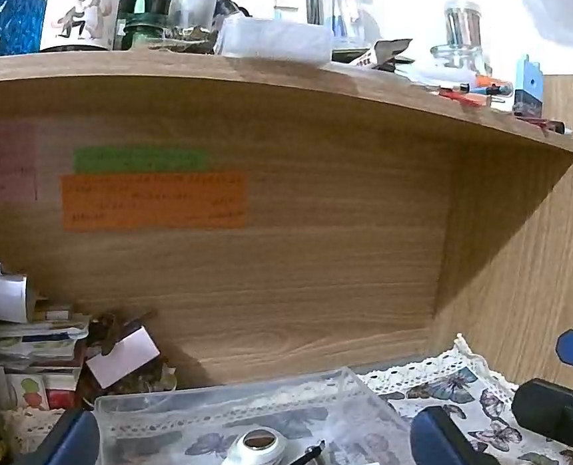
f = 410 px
Q1. Which is closest to the camera between the spot at pixel (248, 331) and the shelf @ (189, 75)? Tell me briefly.
A1. Closer: the shelf @ (189, 75)

Q2. Which is closest to the camera between the spot at pixel (215, 100) and the spot at pixel (216, 322)? Tell me briefly.
A2. Closer: the spot at pixel (215, 100)

Q3. Which is closest to the camera between the spot at pixel (301, 315) and the spot at pixel (64, 102)? Tell me briefly.
A3. Closer: the spot at pixel (64, 102)

Q4. Which is closest to the camera between the spot at pixel (476, 329) and the spot at pixel (70, 147)? Tell me briefly.
A4. Closer: the spot at pixel (70, 147)

Q5. how far the spot at pixel (215, 100) from the shelf @ (189, 75)
Tell me briefly.
A5. Roughly 113 mm.

Q6. Please estimate how far the spot at pixel (216, 322) lies from the spot at pixel (301, 315). Tell me briefly.
A6. They're about 115 mm apart.

